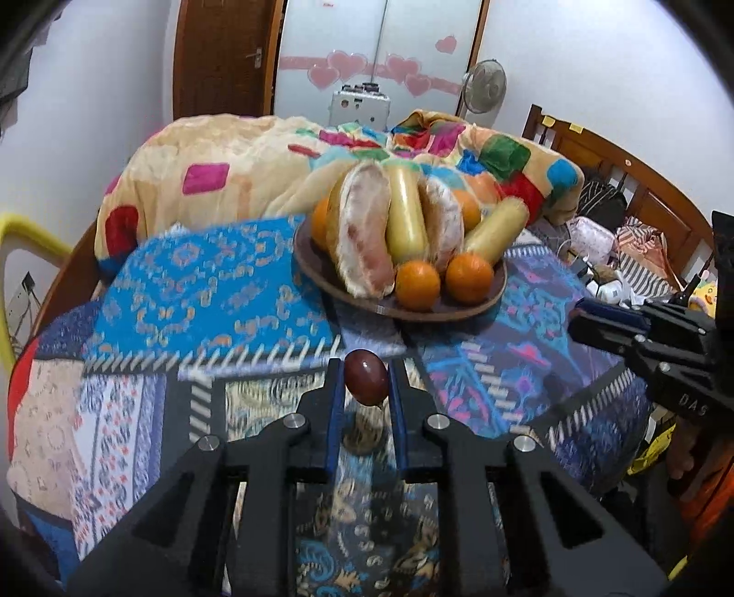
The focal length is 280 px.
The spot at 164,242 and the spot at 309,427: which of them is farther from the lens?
The spot at 164,242.
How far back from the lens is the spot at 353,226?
18.9 cm.
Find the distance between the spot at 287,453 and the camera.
6.7 cm.
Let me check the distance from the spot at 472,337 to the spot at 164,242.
30.8 cm.
